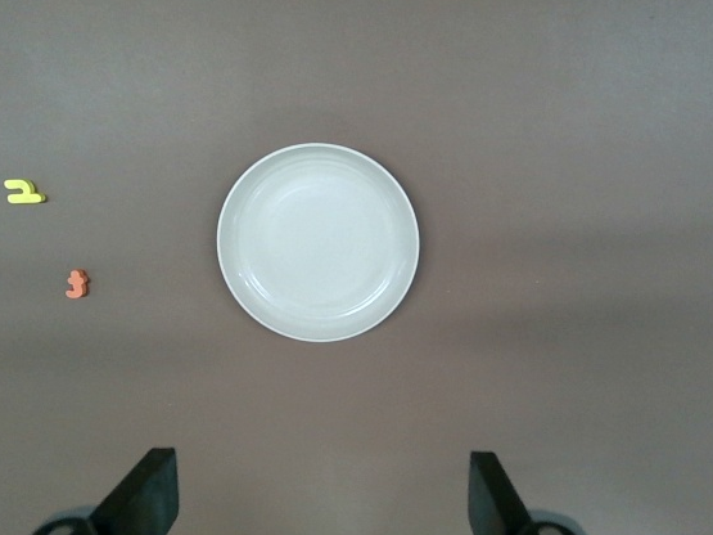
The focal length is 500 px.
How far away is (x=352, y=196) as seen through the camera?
1.623 feet

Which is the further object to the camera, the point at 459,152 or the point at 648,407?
the point at 648,407

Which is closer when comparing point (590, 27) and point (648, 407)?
point (590, 27)

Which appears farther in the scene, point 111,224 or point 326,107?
point 111,224

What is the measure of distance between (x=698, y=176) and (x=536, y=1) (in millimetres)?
235

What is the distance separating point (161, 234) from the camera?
51.3 centimetres

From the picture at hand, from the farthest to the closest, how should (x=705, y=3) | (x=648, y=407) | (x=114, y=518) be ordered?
(x=648, y=407)
(x=705, y=3)
(x=114, y=518)

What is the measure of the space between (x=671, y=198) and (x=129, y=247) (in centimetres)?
55.6

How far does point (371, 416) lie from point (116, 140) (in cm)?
39.4

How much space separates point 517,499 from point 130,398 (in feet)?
1.770

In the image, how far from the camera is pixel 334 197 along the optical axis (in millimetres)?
496

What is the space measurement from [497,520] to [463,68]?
1.435ft

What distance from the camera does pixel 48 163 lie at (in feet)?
1.631

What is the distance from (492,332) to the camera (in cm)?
53.3

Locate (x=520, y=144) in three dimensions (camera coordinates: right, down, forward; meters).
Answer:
(0.161, -0.120, 0.486)

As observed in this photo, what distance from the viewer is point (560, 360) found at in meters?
0.540

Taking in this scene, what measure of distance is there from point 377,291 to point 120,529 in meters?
0.408

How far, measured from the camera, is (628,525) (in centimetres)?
59.1

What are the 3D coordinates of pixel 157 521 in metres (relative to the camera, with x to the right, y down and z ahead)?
(-0.054, 0.069, 0.133)

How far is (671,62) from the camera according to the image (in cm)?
46.6

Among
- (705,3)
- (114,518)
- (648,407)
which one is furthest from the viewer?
(648,407)

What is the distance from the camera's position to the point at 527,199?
499mm

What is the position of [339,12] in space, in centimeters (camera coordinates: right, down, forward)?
(-1.5, -23.4, 46.0)
